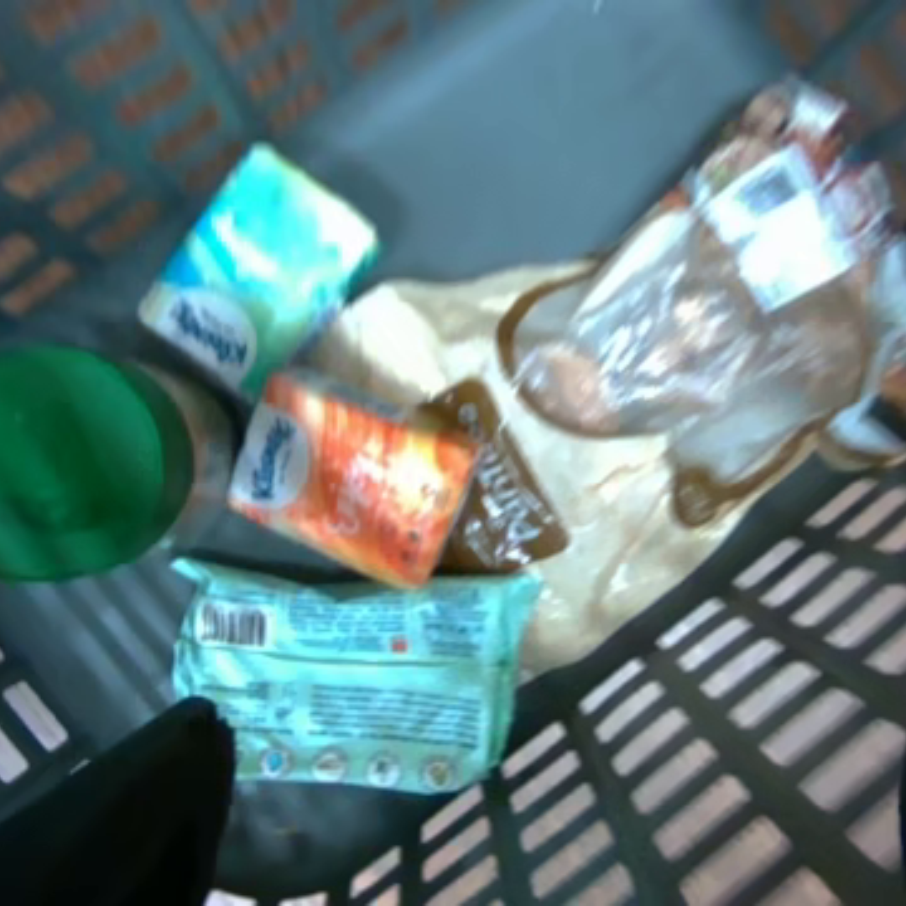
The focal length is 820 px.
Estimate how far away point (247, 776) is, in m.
0.281
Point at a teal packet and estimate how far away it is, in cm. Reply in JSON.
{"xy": [356, 665], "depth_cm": 28.5}
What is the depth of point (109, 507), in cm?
22.4
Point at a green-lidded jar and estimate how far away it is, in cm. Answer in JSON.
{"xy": [49, 459], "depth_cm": 21.9}
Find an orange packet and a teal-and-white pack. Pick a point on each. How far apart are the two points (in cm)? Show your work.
Orange packet: pixel (351, 474), depth ~ 27.4 cm
Teal-and-white pack: pixel (257, 262), depth ~ 27.9 cm
Difference across the image ~ 7.9 cm
Depth difference = 27.9 - 27.4 = 0.5 cm
Total distance = sqrt(difference across the image**2 + depth difference**2) = sqrt(7.9**2 + 0.5**2) = 7.9 cm
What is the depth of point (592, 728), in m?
0.275
